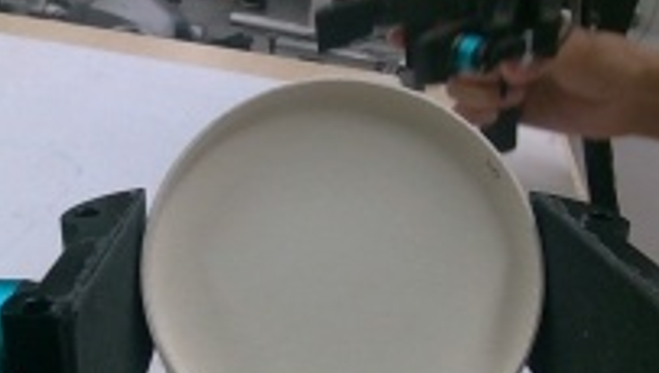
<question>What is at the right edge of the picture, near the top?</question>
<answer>It is a person's hand and forearm, with the hand holding a black device.</answer>
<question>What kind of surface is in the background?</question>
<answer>A white tabletop with a tan edge</answer>
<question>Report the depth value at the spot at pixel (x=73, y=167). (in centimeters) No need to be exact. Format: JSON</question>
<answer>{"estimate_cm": 42}</answer>
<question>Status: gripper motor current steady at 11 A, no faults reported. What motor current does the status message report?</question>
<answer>The status message reports a motor current of 11 A.</answer>
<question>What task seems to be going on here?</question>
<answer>A gripper seems to be holding a round, pale dish between its two jaws.</answer>
